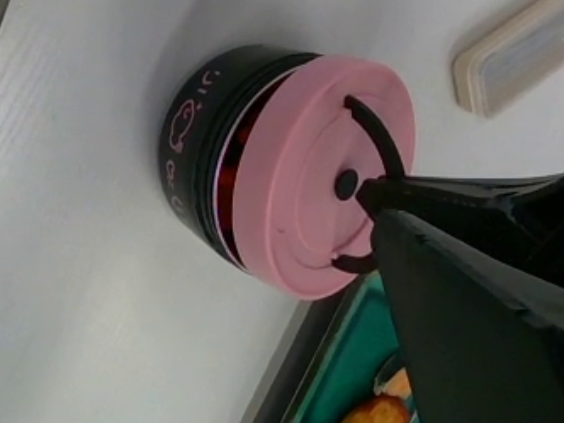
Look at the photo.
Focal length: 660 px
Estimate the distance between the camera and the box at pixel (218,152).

About 12.2 inches

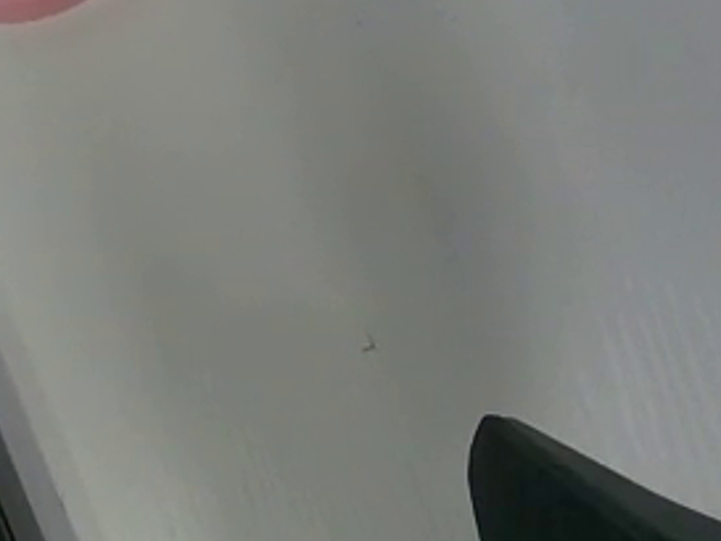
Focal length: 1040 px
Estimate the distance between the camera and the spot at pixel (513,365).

About 13.3 inches

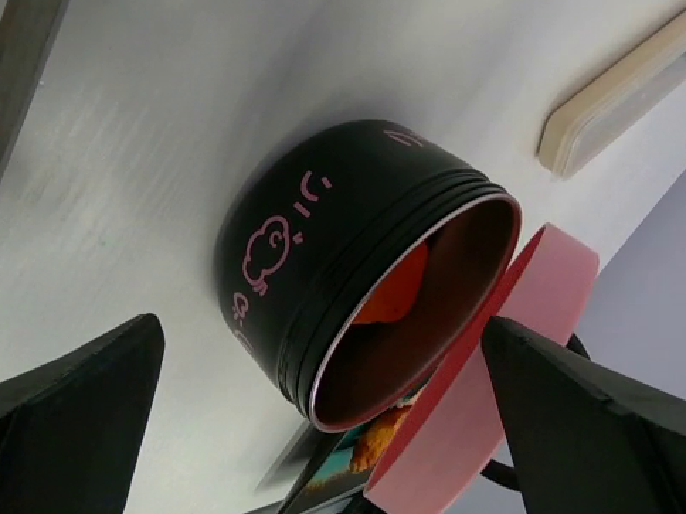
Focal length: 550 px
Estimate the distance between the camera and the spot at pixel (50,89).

About 5.4 inches

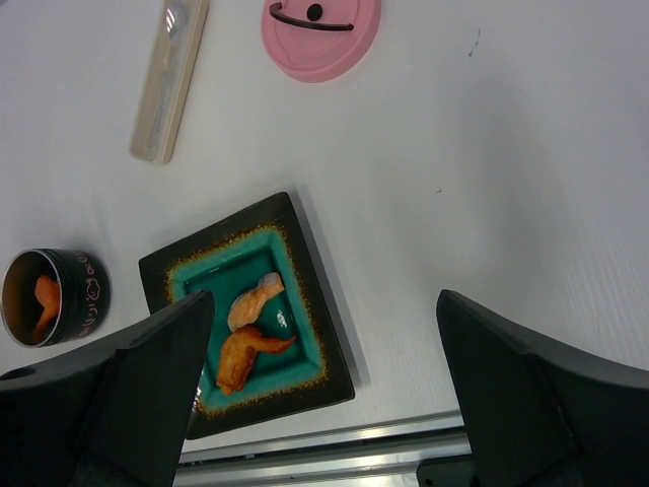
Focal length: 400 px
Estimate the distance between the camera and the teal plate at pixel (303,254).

About 15.0 inches

